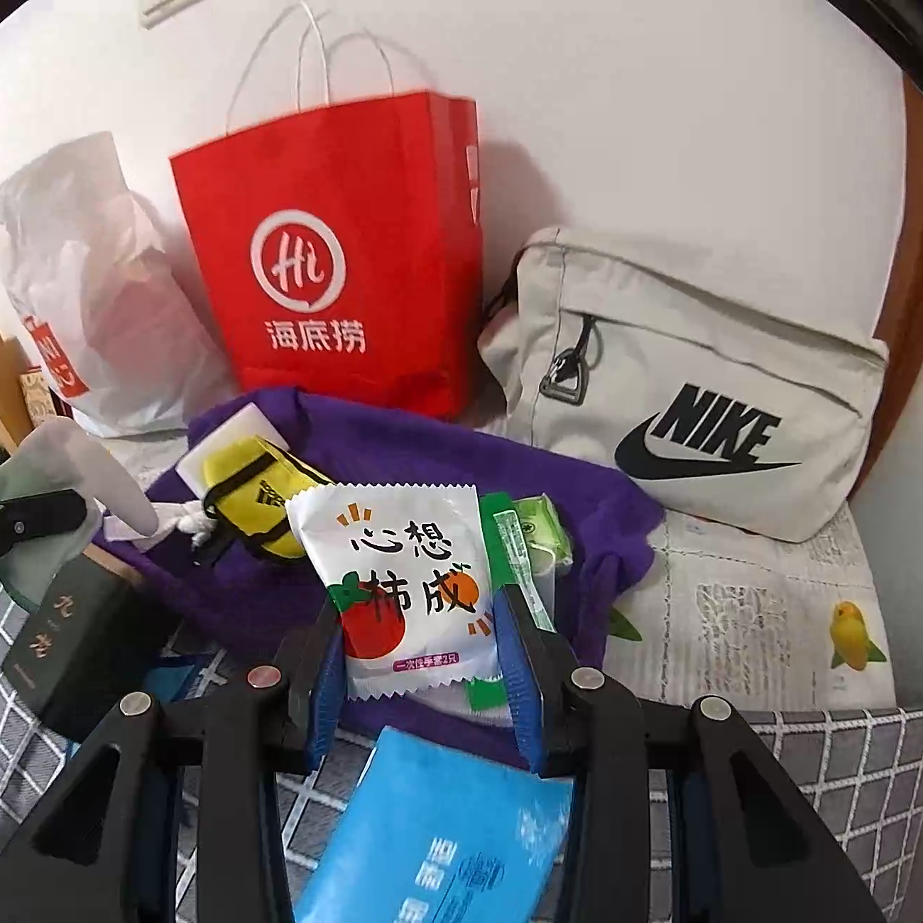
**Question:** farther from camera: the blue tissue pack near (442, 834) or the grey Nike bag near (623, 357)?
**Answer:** The grey Nike bag.

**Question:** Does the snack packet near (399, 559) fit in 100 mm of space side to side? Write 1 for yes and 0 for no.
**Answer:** 1

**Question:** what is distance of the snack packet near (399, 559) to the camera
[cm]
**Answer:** 11.4 cm.

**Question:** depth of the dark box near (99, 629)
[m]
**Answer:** 0.192 m.

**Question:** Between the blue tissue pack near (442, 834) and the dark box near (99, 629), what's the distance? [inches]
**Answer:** 8.4 in.

